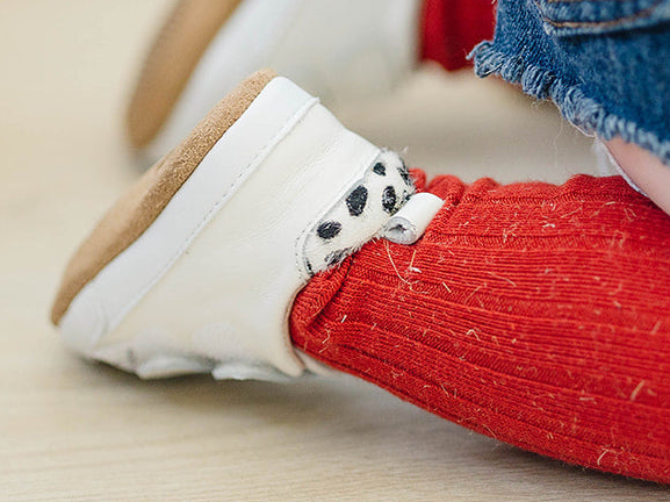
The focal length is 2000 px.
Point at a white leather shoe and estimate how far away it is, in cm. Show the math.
Position in the image: (233, 238)
Endpoints: (79, 352), (370, 144)
Apparent span = √((370 − 79)² + (352 − 144)²) = 358 px
Actual span ≈ 9.4 cm
Depth = focal length × actual span / apparent span = 2000 × 9.4 / 358 = 52.5 cm
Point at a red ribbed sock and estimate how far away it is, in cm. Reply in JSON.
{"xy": [655, 359], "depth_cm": 48.8}
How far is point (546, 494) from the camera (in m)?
0.508
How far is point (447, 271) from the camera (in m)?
0.512
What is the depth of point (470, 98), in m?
0.727
